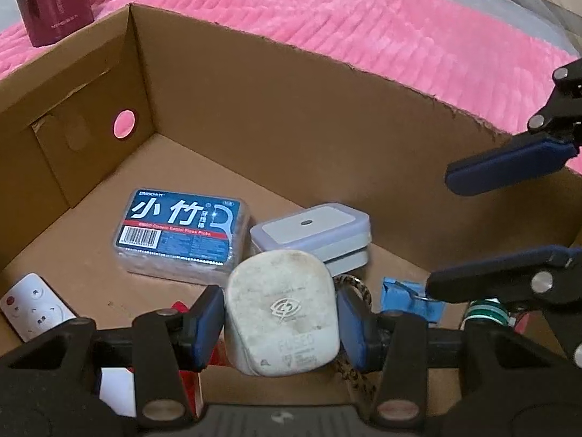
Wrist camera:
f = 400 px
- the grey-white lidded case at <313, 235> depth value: 22.4 centimeters
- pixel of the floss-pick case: <182, 233>
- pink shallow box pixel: Pink shallow box not visible
